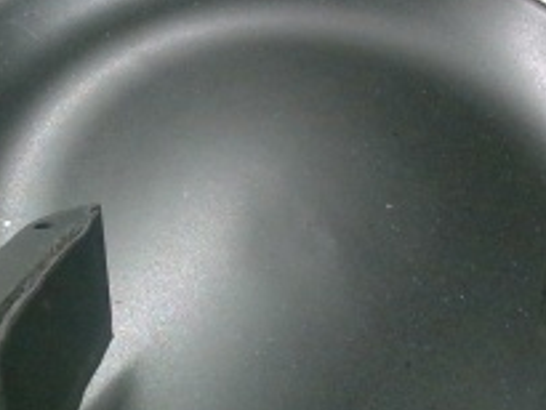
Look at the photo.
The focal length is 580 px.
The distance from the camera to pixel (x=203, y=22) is 180 mm.
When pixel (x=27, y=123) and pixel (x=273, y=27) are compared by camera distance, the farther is pixel (x=273, y=27).
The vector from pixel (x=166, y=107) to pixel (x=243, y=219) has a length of 41 mm.
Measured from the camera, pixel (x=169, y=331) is 134 mm away.
